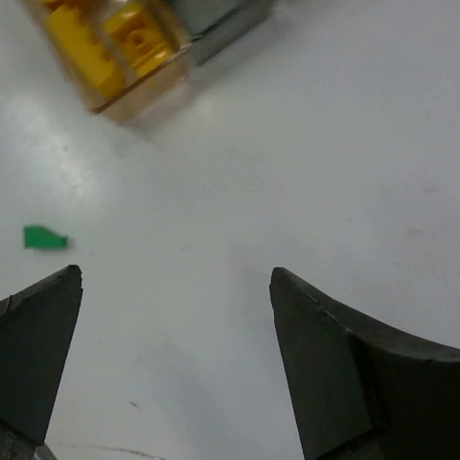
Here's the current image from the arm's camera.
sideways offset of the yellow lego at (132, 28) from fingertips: Left by 37 mm.
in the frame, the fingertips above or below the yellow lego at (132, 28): Below.
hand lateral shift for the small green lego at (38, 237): Left by 125 mm.
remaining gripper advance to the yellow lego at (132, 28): 209 mm.
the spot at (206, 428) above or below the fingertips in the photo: Below.
